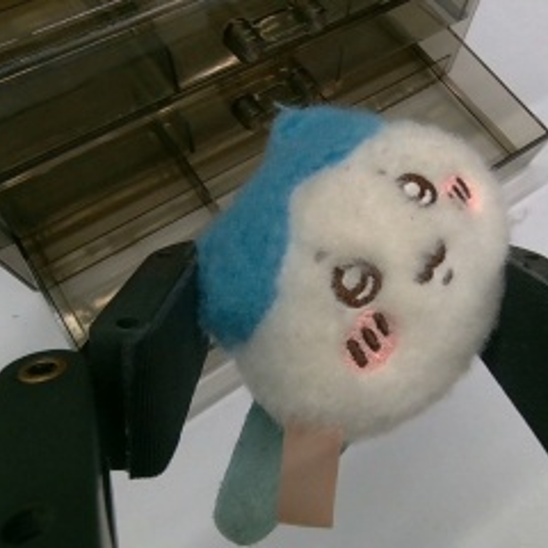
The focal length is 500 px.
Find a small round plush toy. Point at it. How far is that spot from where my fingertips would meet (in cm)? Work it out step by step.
Where the fingertips would meet: pixel (354, 283), depth ~ 11.2 cm
Small round plush toy: pixel (355, 245), depth ~ 7.1 cm
Forward = object depth - fingertip depth = 7.1 - 11.2 = -4.1 cm
Right of the fingertips ~ -0.3 cm
Down from the fingertips ~ -0.6 cm
Straight-line distance = sqrt(forward**2 + right**2 + down**2) = sqrt((-4.1)**2 + (-0.3)**2 + (-0.6)**2) = 4.2 cm
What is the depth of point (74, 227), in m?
0.217
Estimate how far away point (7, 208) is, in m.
0.162
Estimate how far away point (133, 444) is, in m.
0.070
